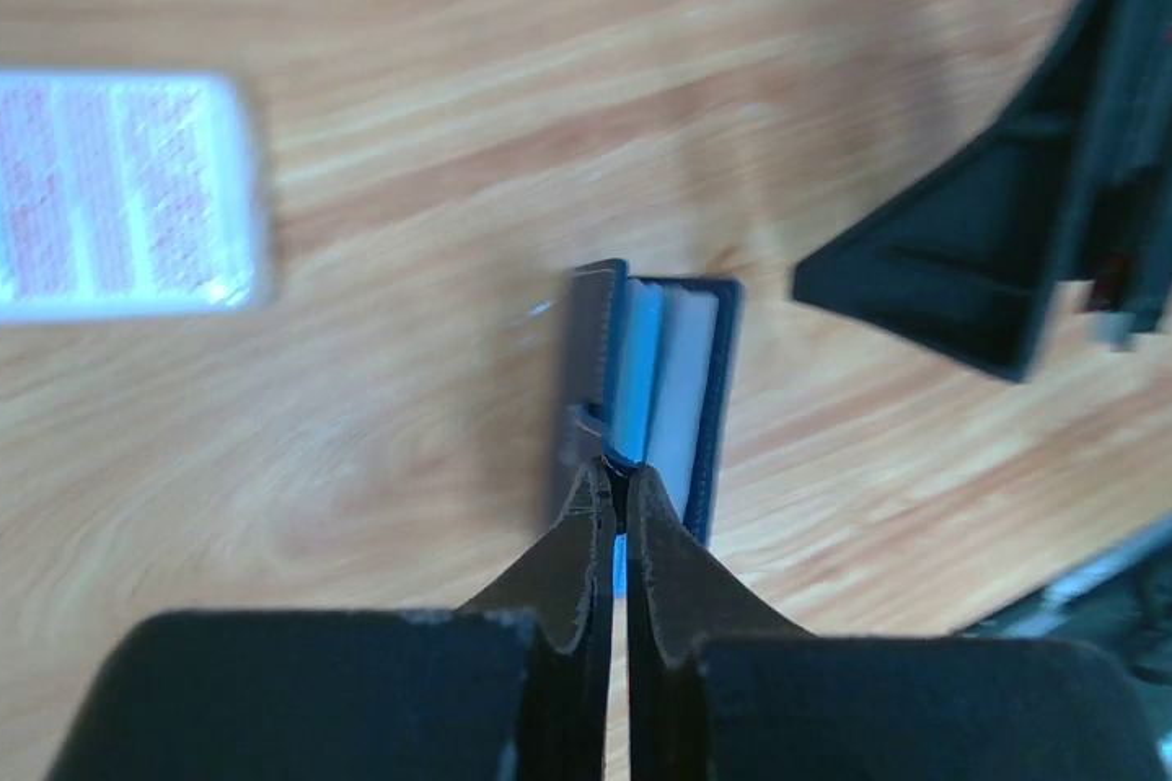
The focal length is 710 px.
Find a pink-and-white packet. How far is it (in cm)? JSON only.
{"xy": [98, 219], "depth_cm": 19.9}
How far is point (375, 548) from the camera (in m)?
0.259
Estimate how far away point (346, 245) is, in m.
0.244
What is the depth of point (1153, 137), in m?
0.170
